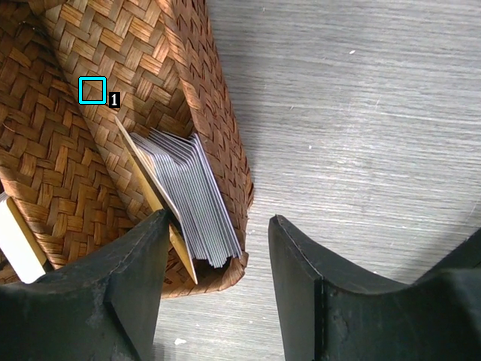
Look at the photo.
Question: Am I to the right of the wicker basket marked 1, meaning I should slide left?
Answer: yes

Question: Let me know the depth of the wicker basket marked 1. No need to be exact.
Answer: 20 centimeters

